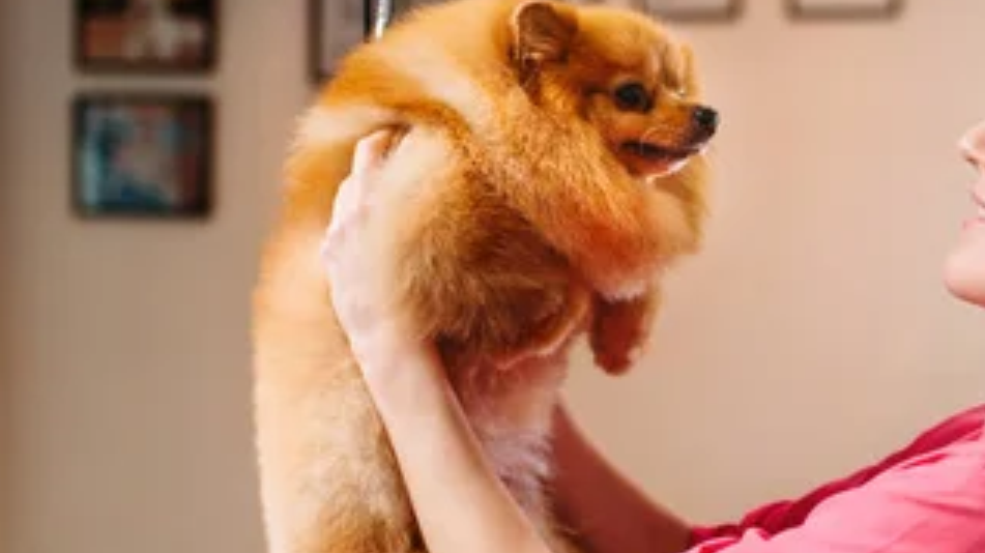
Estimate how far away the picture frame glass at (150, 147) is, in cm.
291.8
